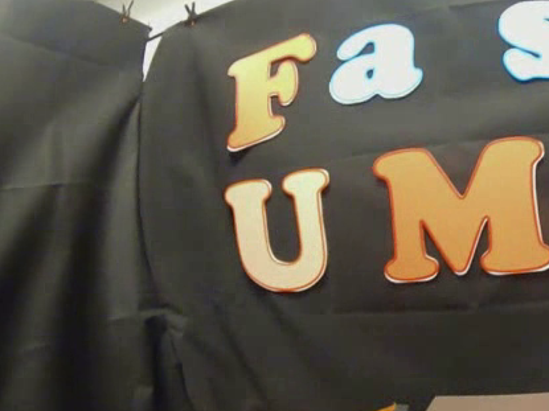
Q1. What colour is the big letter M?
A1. Orange

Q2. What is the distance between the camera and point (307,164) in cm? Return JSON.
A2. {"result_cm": 107.8}

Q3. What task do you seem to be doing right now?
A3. No task is clear from this view, which mostly shows a dark cloth with letters on it.

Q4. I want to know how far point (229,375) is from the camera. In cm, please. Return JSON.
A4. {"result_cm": 120.9}

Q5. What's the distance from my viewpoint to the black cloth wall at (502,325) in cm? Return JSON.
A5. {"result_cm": 77.2}

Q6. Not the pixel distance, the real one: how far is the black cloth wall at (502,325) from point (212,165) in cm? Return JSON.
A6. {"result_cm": 94.2}

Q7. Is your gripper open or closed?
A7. I can't tell, because my gripper isn't clearly visible in this view.

